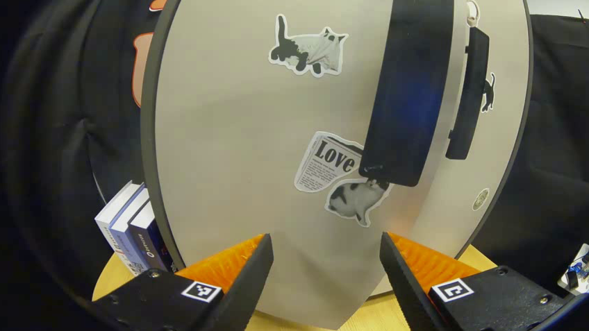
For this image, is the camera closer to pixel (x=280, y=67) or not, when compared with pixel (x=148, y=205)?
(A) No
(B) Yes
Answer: B
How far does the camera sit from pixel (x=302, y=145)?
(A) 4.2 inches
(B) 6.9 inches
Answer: B
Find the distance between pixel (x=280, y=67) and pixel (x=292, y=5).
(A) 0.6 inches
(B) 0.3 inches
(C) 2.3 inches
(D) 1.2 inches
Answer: C
